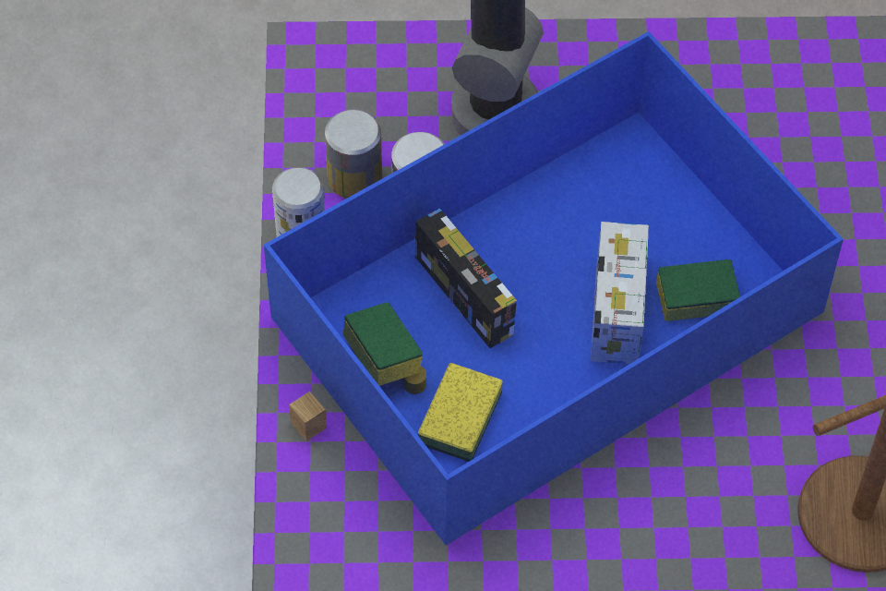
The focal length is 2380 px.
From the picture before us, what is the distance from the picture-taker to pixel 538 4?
4286 millimetres

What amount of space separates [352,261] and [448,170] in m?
0.174

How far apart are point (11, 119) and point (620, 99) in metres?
1.352

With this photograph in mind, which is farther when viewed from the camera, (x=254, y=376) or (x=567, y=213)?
(x=254, y=376)

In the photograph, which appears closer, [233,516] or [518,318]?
[518,318]

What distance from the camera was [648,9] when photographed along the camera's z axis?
4.281 meters

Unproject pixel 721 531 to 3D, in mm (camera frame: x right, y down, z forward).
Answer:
(343, 291, 2934)

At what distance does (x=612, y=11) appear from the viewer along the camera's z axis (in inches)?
168.43

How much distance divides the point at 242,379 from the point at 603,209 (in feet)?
2.944

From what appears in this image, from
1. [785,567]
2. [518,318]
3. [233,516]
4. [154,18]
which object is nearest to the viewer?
[785,567]

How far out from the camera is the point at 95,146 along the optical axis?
410.9 cm

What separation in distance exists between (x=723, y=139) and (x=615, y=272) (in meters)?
0.239

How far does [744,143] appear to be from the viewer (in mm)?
3053

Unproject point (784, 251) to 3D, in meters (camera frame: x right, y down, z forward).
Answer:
(0.445, -0.057, 3.108)

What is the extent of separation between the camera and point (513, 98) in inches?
125.92

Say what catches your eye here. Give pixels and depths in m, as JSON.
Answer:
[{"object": "block", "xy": [307, 416], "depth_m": 2.965}, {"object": "sponge", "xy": [460, 412], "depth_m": 2.986}]

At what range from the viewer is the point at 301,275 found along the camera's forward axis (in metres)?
3.054

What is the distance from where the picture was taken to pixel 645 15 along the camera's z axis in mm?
4274
